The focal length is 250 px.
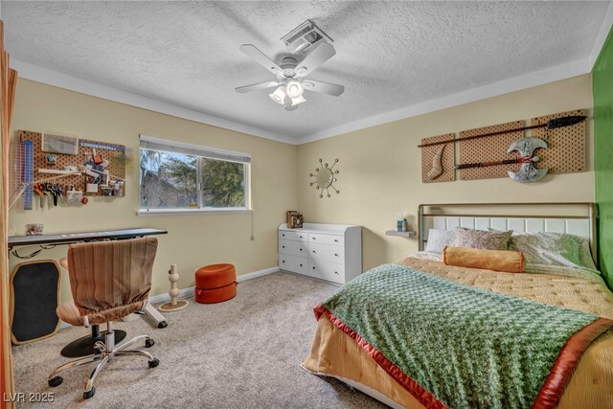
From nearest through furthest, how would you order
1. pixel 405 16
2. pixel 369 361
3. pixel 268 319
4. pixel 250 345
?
pixel 369 361 → pixel 405 16 → pixel 250 345 → pixel 268 319

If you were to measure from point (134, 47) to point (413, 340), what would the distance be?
295 cm

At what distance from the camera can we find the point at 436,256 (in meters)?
2.61

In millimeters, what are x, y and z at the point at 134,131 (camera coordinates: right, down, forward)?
(-2052, -869, 2949)

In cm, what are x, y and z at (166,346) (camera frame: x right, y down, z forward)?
(-120, 121, 211)

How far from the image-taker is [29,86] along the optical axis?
91.0 inches

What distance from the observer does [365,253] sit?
3887 millimetres

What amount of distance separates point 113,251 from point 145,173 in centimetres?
174

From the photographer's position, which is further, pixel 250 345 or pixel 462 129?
pixel 462 129

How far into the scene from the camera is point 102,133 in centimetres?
273

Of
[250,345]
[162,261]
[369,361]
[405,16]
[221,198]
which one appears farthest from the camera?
[221,198]

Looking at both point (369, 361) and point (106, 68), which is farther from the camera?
point (106, 68)

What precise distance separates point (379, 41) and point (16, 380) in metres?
3.64

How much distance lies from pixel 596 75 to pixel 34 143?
514cm

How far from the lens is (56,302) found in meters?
2.34

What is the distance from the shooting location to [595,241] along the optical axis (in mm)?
2207

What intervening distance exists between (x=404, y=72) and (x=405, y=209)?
1746mm

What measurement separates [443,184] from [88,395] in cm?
378

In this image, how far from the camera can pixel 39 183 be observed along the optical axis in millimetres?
2328

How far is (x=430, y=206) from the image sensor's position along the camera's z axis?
324cm

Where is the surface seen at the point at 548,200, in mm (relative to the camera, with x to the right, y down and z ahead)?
(2447, -39, 2500)

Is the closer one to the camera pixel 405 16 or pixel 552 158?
pixel 405 16

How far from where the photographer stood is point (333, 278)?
12.2 feet
